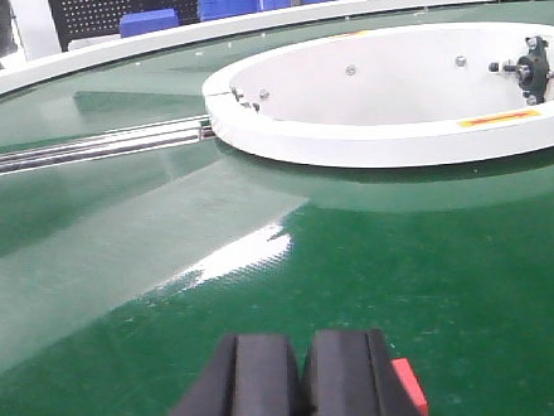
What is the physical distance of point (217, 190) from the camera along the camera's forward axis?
0.651 m

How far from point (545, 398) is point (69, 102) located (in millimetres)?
1004

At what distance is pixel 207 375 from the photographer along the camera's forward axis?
0.107m

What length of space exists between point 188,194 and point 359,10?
118.7 cm

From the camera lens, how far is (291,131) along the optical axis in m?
0.665

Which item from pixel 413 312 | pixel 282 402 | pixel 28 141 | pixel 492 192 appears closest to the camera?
pixel 282 402

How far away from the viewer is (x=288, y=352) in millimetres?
119

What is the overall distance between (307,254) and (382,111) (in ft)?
2.530

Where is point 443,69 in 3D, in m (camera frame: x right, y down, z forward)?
(0.309, -0.255, 1.144)

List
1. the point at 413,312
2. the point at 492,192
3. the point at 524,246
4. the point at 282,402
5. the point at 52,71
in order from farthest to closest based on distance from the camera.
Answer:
the point at 52,71 → the point at 492,192 → the point at 524,246 → the point at 413,312 → the point at 282,402

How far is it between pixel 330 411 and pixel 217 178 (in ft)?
1.955

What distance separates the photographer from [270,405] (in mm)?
97

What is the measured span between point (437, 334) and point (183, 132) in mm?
560

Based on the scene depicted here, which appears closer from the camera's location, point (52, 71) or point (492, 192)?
point (492, 192)

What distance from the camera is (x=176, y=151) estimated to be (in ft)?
2.593

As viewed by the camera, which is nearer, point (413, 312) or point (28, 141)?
point (413, 312)

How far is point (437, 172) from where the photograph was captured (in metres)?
0.616

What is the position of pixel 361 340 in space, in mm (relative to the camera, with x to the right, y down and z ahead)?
(15, 24, 111)

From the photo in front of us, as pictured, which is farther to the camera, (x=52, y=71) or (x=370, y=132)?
(x=52, y=71)

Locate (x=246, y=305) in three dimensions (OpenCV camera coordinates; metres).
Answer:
(-0.022, 0.070, 0.443)

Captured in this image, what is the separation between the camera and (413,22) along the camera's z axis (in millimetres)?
1486

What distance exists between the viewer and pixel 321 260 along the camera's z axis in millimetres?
488

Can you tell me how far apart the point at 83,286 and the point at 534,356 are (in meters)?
0.337
